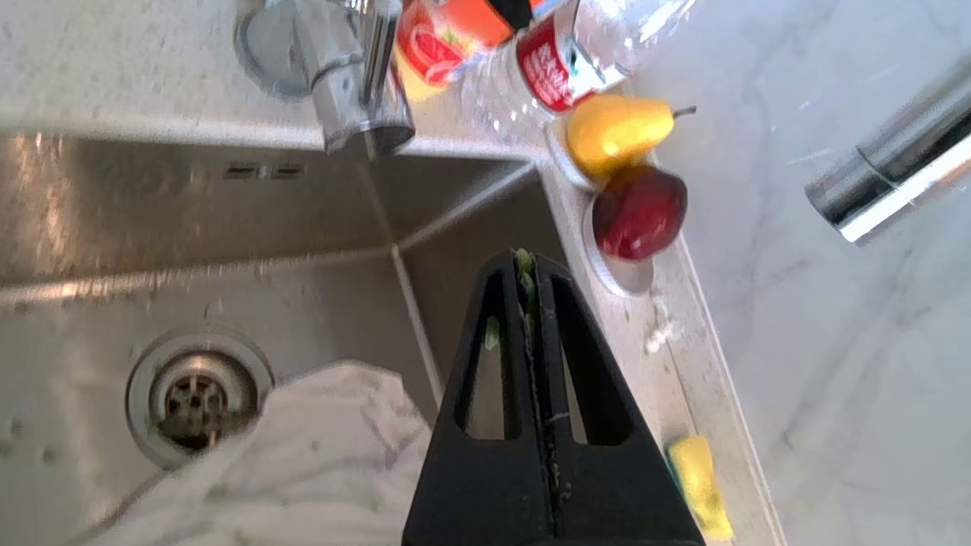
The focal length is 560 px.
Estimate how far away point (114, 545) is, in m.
0.400
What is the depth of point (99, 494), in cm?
41.2
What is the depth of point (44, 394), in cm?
41.2
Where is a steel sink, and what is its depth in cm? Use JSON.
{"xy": [43, 268], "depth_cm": 39.8}
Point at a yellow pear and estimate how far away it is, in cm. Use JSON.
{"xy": [613, 132], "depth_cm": 50.5}
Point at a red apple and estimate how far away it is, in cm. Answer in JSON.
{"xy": [639, 214], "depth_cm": 49.4}
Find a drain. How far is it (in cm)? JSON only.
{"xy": [198, 399], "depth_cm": 48.4}
